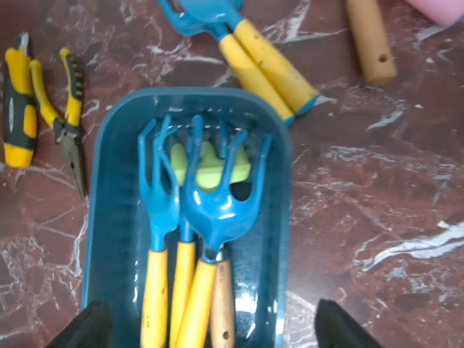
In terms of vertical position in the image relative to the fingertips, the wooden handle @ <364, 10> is further up.
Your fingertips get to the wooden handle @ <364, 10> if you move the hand 13.5 cm right, 10.5 cm up and 20.0 cm forward.
